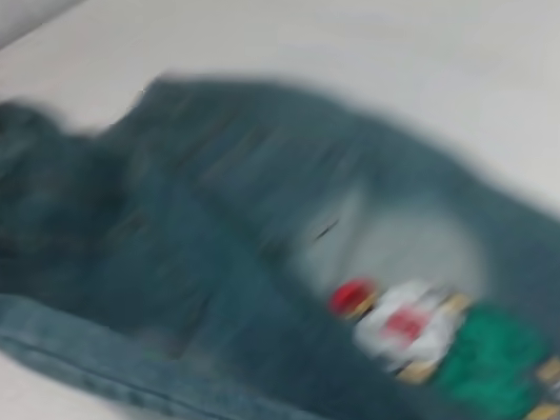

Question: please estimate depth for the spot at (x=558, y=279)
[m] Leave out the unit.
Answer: 0.377

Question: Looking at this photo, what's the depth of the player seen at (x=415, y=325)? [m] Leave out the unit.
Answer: 0.380

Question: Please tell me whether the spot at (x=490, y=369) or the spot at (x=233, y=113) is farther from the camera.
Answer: spot at (x=233, y=113)

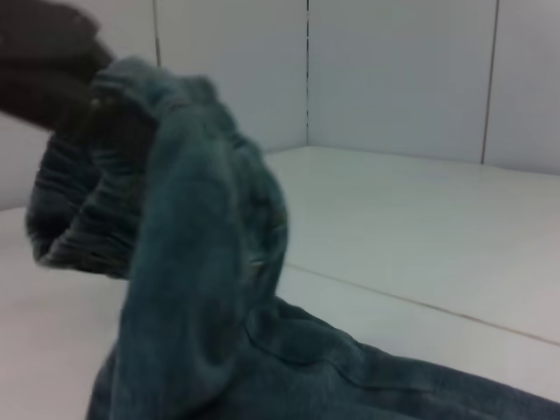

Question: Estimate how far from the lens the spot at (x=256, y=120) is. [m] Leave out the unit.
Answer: 1.053

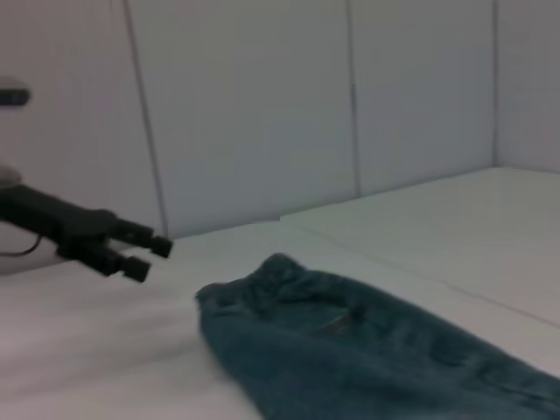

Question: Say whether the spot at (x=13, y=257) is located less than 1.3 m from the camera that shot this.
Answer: yes

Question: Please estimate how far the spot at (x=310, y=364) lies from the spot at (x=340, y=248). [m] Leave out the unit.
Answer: 0.360

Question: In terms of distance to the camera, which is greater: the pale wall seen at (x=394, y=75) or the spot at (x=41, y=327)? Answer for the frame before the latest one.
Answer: pale wall seen at (x=394, y=75)

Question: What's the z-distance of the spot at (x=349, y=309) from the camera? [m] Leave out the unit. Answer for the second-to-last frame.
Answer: 0.423

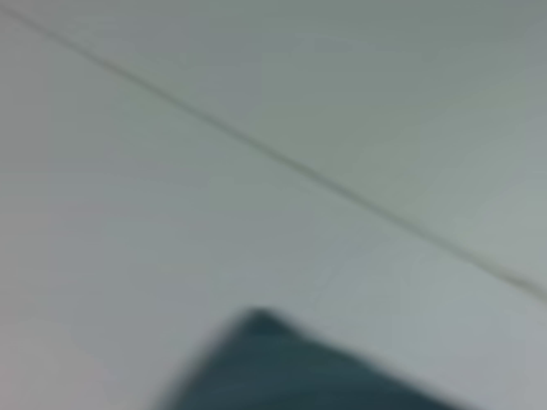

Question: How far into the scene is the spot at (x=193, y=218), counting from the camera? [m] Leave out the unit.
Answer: 0.543

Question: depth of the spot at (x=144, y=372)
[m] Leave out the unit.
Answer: 0.458

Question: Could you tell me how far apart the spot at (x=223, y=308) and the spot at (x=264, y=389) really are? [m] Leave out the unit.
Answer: 0.061

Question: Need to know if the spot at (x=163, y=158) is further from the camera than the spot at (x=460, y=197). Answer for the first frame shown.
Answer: yes

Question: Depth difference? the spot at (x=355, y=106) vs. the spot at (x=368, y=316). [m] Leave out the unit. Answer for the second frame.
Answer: 0.706

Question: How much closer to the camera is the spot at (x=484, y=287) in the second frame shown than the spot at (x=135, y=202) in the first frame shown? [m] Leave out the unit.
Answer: 0.076

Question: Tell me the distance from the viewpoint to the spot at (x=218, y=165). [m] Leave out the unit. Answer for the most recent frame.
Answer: 0.580

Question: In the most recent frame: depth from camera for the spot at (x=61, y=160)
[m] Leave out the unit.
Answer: 0.582

